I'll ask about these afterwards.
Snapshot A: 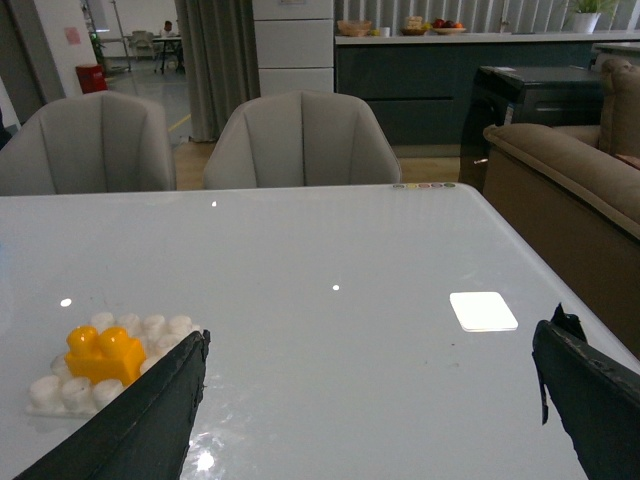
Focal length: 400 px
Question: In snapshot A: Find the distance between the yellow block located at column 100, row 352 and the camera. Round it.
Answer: 0.38 m

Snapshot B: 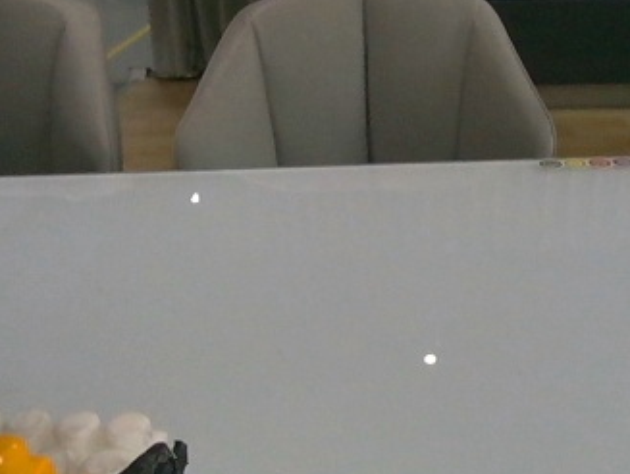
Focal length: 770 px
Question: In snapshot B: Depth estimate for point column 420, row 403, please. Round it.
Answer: 0.51 m

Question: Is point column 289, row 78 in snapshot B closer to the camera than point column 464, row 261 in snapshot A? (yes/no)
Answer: No

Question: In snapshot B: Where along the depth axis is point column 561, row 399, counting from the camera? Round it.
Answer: 0.50 m

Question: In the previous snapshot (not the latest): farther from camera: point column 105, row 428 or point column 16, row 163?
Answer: Point column 16, row 163

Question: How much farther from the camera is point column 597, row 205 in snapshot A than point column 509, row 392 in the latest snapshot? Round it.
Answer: 0.56 m

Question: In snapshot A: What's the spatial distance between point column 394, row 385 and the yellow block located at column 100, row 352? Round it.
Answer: 0.30 m

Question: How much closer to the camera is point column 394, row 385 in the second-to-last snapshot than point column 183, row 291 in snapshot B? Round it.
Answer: 0.26 m

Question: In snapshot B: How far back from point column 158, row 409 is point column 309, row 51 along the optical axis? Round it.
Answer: 0.51 m

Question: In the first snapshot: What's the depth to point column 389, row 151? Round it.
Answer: 0.97 m

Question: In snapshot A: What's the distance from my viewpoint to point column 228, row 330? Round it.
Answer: 0.49 m

